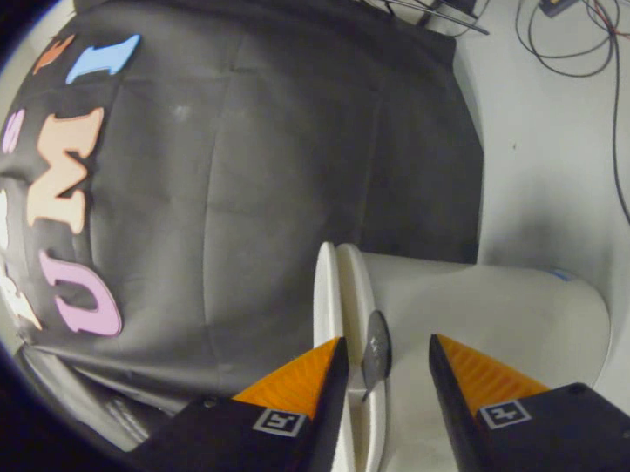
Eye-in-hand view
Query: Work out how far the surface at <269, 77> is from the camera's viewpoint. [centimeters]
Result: 50.4
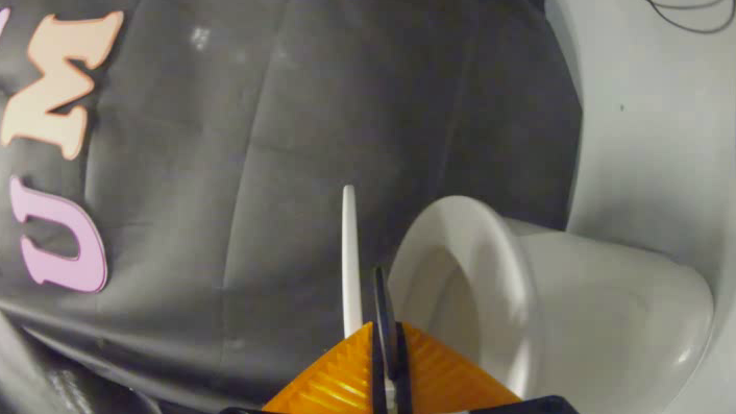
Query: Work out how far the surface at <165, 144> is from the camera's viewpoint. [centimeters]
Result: 51.2
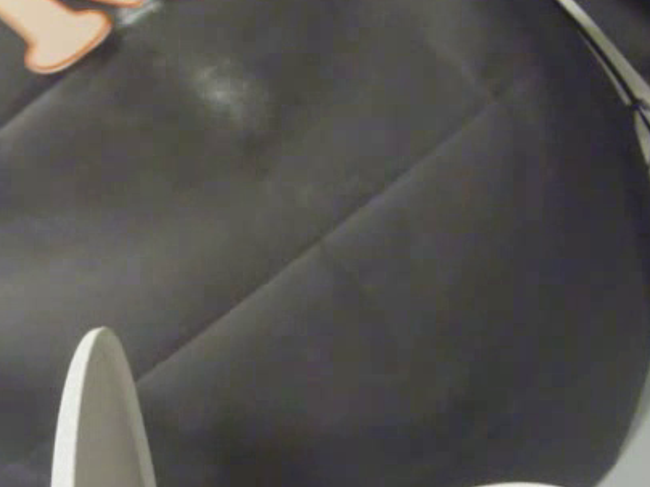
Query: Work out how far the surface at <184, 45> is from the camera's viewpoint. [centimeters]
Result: 54.3
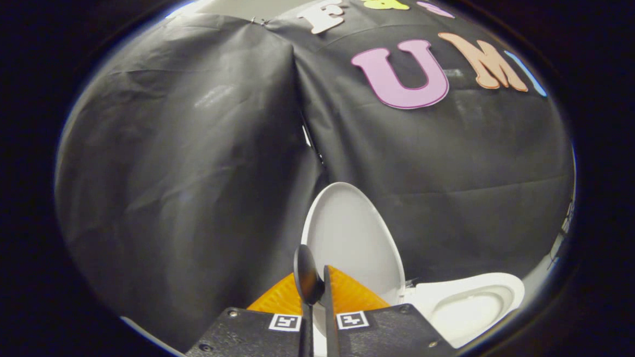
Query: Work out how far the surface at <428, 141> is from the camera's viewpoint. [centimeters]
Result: 41.1
